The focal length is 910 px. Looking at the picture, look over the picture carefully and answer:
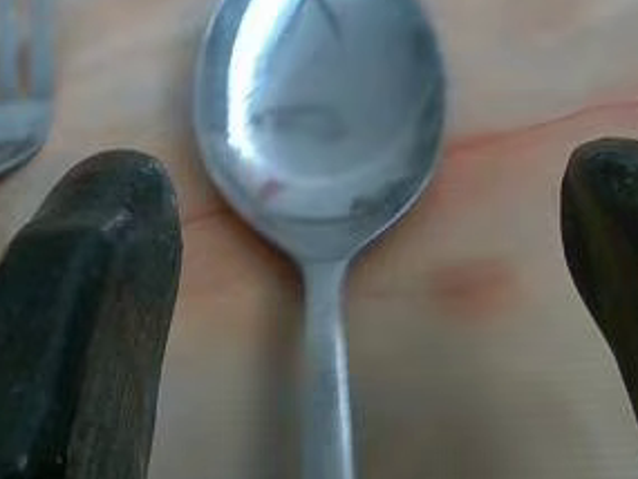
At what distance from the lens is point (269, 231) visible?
13.3 cm

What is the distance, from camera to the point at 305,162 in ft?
0.46

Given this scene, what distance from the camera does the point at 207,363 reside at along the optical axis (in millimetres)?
125

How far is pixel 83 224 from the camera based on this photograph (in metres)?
0.08

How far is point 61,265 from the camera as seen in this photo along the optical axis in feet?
0.23

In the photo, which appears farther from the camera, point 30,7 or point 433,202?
point 30,7

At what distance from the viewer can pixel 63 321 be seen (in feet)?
0.22

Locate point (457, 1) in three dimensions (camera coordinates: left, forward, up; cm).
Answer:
(-2.6, 16.5, 4.4)

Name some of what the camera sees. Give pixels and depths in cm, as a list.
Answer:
- spoon (316, 110): 14.3 cm

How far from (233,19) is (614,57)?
0.215 feet

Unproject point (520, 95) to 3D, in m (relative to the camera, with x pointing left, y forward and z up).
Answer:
(-0.033, 0.150, 0.024)

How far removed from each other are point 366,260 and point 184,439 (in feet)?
0.12

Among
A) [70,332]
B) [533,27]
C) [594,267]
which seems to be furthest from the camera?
[533,27]

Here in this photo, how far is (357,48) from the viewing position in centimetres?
14.7

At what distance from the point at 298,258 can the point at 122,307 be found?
57 mm

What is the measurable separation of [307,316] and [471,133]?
0.140ft

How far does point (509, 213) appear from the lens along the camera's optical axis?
5.33 inches

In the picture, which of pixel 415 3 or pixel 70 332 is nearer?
pixel 70 332
